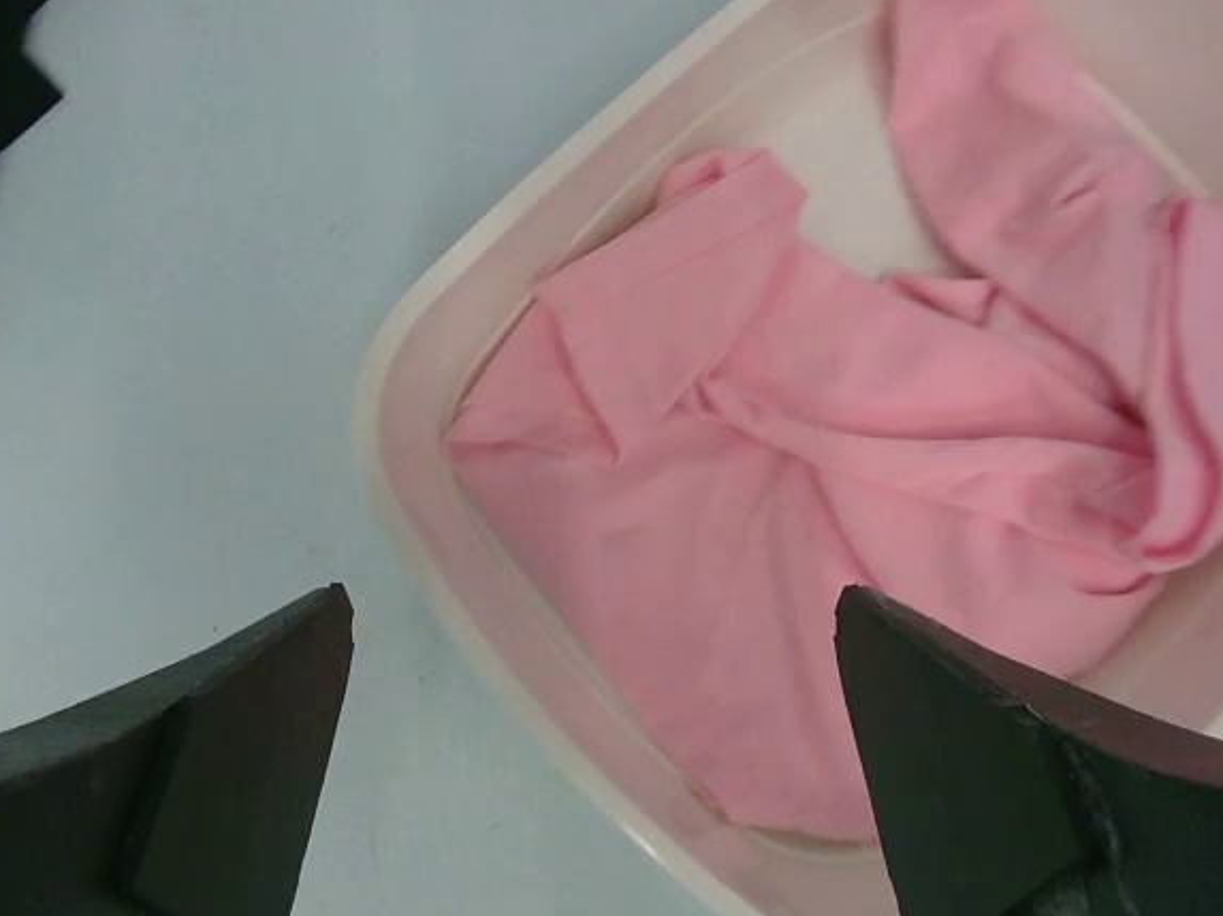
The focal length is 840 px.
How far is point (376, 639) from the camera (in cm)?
32.1
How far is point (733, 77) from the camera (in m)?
0.35
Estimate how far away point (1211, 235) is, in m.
0.32
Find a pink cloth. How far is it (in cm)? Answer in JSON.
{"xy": [724, 430], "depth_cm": 33.8}
